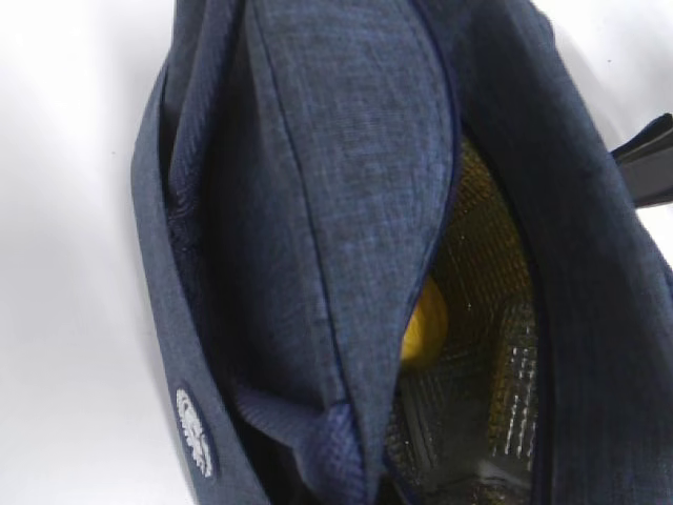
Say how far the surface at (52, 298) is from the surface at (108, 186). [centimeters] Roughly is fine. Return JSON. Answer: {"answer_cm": 7}
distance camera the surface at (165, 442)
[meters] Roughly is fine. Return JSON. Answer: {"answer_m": 0.27}
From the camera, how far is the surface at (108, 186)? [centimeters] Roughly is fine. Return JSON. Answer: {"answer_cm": 30}
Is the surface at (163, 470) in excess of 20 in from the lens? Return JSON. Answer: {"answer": false}
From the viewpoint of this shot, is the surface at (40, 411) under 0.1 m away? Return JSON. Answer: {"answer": false}
